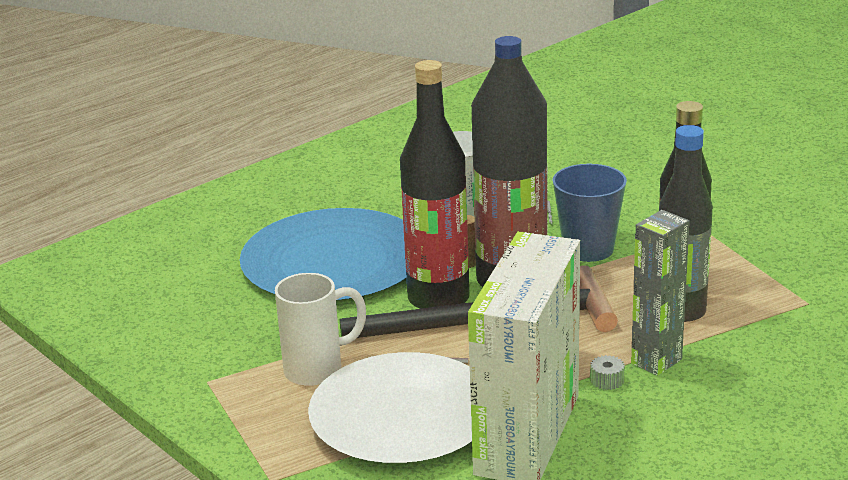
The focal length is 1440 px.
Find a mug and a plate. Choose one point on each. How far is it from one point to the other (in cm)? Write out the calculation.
Mug: at (312, 326), depth ≈ 156.7 cm
Plate: at (329, 249), depth ≈ 186.5 cm
Gap in the image plane ≈ 8.2 cm
Depth gap = 186.5 - 156.7 = 29.8 cm
Total distance = √(gap in the image plane² + depth gap²) = √(8.2² + 29.8²) = 30.9 cm
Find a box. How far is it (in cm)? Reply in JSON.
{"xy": [524, 356], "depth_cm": 136.0}
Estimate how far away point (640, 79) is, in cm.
231.3
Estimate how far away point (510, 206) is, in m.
1.694
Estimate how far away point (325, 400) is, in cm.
155.0
